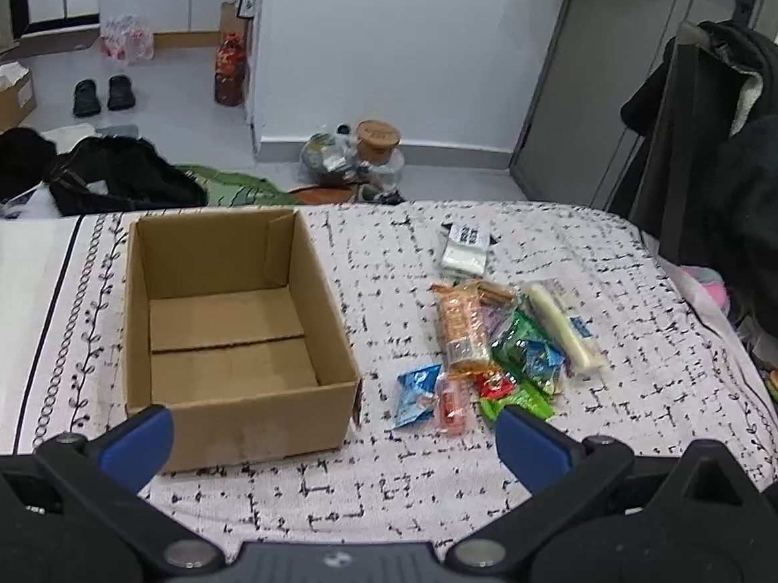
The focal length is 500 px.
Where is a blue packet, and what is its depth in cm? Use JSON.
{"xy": [416, 400], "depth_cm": 40.6}
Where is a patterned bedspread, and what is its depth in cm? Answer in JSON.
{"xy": [672, 388], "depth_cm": 43.3}
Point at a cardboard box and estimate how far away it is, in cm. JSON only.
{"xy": [236, 338], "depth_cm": 45.3}
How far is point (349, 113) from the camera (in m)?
1.539
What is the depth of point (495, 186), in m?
1.665
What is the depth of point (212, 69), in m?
2.069
